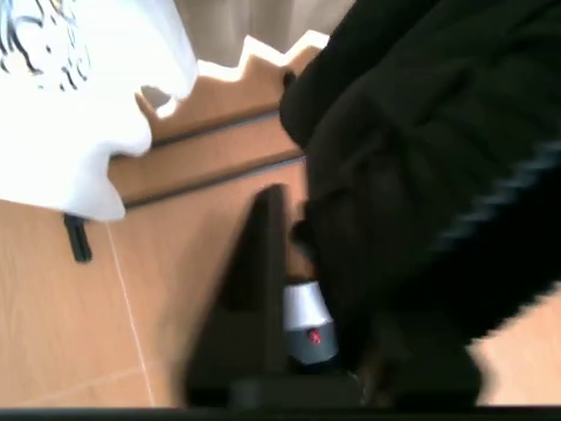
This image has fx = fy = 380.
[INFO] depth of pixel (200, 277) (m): 1.160
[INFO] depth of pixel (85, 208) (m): 0.701
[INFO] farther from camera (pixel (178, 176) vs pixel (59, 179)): pixel (178, 176)
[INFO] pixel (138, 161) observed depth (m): 1.179
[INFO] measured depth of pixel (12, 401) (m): 1.078
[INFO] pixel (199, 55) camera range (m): 1.131
